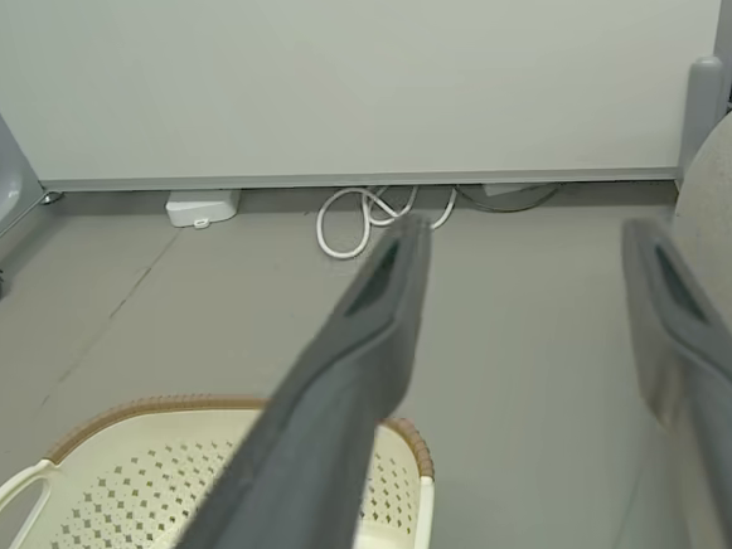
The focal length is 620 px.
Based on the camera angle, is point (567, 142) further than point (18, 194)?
No

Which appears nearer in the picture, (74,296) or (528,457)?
(528,457)

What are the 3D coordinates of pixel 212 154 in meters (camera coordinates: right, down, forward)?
(-0.204, -0.167, 0.905)

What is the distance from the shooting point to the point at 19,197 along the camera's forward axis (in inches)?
38.90

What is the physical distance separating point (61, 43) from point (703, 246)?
79.7cm

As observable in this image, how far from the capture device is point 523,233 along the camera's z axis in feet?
2.718

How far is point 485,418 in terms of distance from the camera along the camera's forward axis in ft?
2.093

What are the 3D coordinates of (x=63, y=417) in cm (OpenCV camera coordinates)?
(-31.2, 14.8, 76.8)

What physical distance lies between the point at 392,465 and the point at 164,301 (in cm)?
48.8

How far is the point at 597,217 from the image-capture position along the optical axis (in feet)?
2.704

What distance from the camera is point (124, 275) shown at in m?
0.934

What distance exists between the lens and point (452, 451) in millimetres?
623

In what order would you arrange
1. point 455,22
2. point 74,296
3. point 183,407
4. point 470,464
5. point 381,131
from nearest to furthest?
point 183,407
point 470,464
point 455,22
point 381,131
point 74,296

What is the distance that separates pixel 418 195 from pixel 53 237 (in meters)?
0.538

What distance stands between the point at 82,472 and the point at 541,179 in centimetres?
58.3

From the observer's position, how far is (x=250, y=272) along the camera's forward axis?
2.900 ft

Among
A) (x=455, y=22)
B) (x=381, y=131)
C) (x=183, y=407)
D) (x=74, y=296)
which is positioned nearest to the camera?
(x=183, y=407)

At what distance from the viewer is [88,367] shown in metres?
0.818

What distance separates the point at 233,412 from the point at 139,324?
37.3 centimetres

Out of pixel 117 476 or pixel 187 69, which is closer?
pixel 117 476

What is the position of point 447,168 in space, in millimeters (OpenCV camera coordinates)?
(108, -145, 833)

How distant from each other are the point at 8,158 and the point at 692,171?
2.990 feet

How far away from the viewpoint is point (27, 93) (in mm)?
903
